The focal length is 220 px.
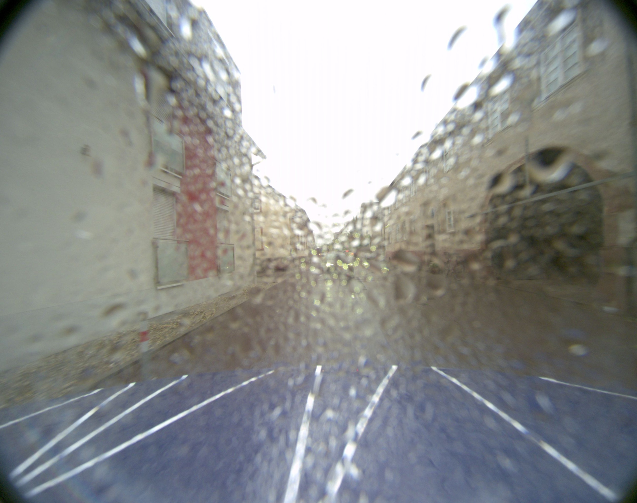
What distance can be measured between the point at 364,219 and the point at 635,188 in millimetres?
37311

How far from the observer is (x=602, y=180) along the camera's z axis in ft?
14.8

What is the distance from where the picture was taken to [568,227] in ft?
26.9

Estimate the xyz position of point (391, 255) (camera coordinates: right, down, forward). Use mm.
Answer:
(7008, 95, 21905)

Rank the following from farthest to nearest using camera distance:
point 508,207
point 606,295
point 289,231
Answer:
point 289,231
point 508,207
point 606,295

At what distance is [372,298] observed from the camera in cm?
749

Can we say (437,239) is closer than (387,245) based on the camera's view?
Yes

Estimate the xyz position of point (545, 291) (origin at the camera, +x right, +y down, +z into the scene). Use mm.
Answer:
(6757, 1120, 6679)

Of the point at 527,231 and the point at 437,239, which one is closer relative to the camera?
the point at 527,231

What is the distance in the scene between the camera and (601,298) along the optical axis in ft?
15.2

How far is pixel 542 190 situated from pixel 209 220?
11138 mm

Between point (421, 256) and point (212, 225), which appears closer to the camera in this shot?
point (212, 225)

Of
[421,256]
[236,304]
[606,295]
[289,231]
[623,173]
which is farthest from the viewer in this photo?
[289,231]

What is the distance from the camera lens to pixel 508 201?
25.9 feet

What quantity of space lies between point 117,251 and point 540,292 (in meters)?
10.8

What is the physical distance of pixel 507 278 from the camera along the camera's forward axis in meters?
8.00

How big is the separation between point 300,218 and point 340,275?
1012 cm

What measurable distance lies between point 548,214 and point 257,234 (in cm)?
1754

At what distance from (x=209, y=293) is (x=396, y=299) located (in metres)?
5.94

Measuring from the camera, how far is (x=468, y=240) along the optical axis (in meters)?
9.15

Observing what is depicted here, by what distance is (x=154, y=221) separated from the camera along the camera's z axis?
541 centimetres

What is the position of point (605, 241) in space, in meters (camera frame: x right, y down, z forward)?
(5.76, -0.26, 4.51)

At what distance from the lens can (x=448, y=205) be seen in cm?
1095
